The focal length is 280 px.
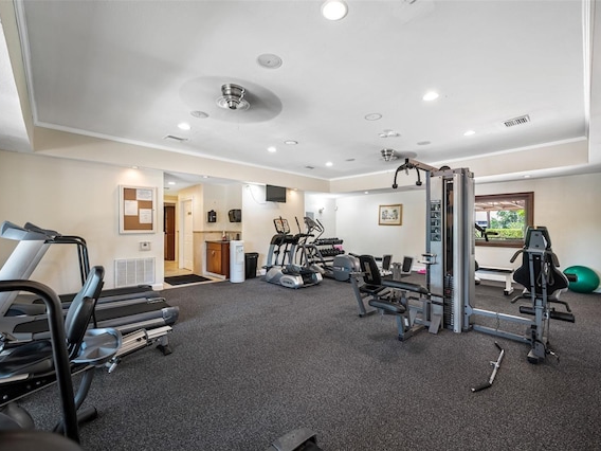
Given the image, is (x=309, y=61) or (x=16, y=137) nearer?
(x=309, y=61)

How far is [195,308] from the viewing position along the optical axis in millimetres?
4389

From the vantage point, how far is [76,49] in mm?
2475

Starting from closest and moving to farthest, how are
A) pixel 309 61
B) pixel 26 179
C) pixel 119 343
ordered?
pixel 119 343
pixel 309 61
pixel 26 179

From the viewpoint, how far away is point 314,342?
123 inches

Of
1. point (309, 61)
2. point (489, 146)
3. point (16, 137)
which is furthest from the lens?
point (489, 146)

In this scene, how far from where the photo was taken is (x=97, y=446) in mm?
1690

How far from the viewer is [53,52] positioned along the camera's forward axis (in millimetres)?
2517

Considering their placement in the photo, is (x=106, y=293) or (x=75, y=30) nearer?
(x=75, y=30)

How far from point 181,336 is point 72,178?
3.35 meters

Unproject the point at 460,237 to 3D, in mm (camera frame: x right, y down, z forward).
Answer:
(2003, 151, 3478)

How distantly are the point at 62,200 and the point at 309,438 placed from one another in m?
5.14

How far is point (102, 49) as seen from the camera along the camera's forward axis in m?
2.47

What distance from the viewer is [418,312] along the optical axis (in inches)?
148

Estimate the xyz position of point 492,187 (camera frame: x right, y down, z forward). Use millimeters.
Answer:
(4429, -865, 6408)

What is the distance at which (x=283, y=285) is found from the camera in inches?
236

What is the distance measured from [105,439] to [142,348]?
3.93 ft

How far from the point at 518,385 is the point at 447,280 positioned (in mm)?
1437

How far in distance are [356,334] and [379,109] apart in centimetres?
280

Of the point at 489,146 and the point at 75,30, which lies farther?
the point at 489,146

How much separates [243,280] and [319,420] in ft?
15.9

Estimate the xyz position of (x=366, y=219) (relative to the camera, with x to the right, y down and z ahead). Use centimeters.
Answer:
(215, -19, 906)

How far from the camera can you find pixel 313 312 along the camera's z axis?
418cm
